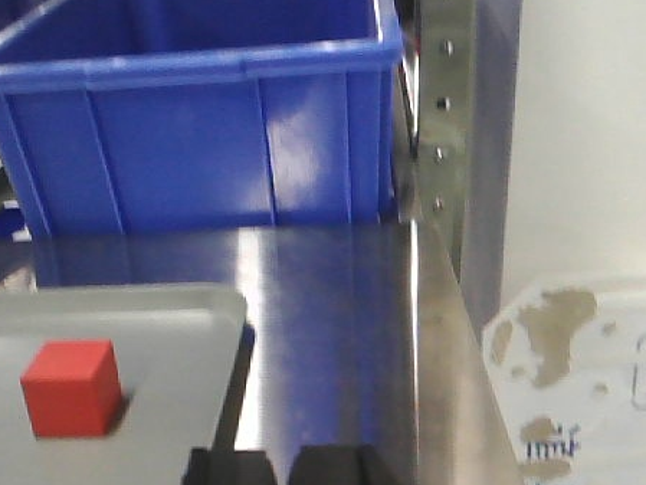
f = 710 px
* **the red block width across (millimetres):** 48
